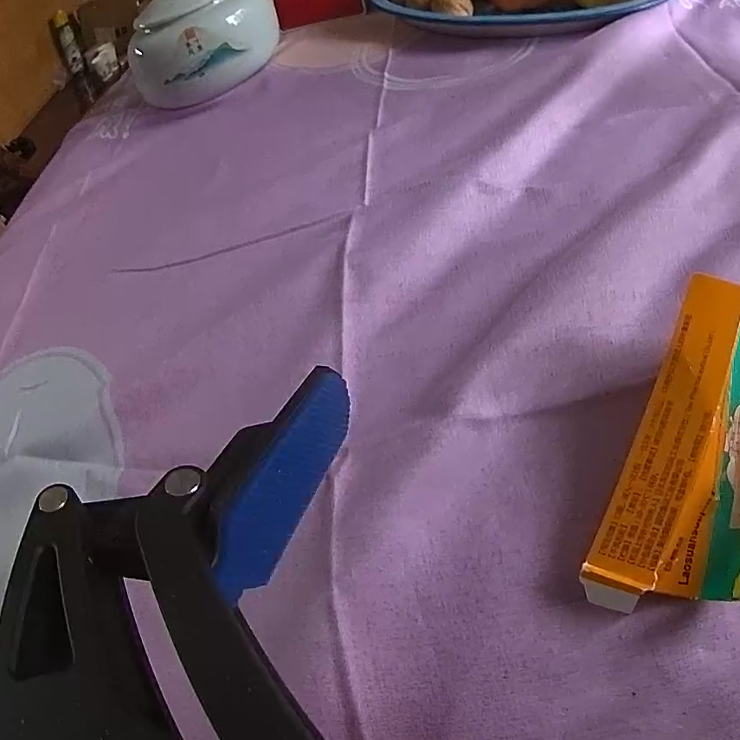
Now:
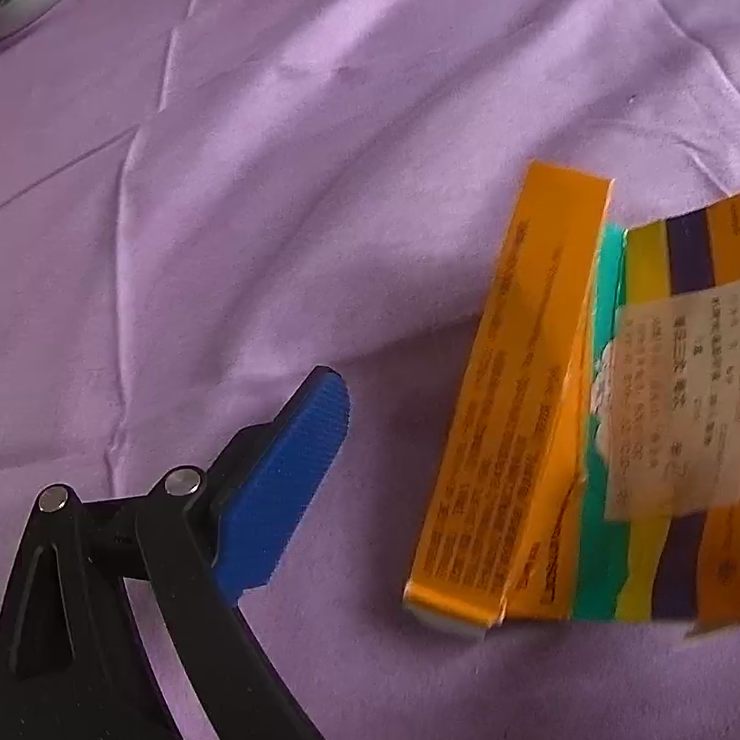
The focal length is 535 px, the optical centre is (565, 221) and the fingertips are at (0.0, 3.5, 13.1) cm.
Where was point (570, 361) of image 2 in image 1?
[717, 409]
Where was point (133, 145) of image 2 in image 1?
[350, 231]
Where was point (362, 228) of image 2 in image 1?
[558, 316]
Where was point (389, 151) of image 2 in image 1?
[575, 260]
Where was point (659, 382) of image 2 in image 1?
out of view
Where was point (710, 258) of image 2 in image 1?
out of view
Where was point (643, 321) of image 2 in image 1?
out of view
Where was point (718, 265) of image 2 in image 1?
out of view
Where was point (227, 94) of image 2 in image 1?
[434, 200]
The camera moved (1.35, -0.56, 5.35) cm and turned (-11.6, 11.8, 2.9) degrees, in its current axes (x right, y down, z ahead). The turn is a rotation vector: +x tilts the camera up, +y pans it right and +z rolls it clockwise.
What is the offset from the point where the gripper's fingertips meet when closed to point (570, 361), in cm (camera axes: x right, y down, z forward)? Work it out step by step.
Match in image 1: (717, 409)
Lens distortion: too large to triangulate
Depth ≈ 10.4 cm
Right of the camera = (x − centre x) × depth / focal length = (570 − 565) × 10.4 / 535 = 0.1 cm
Down from the camera = (y − centre y) × depth / focal length = (361 − 221) × 10.4 / 535 = 2.7 cm
Offset = (right, down, depth) − fingertips = (0.1, 2.7, 10.4) − (0.0, 3.5, 13.1) = (0.1, -0.8, -2.7) cm
If I closed now, would that point be between the fingertips? maybe
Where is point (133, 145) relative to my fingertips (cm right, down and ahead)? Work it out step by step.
Match in image 1: (350, 231)
Lens distortion: too large to triangulate
Depth ≈ 15.0 cm
Right of the camera ≈ -16.2 cm
Down from the camera ≈ -2.8 cm
Offset = (right, down, depth) − fingertips = (-16.2, -2.8, 15.0) − (0.0, 3.5, 13.1) = (-16.2, -6.3, 1.9) cm
If I closed now, would that point be between the fingertips? no
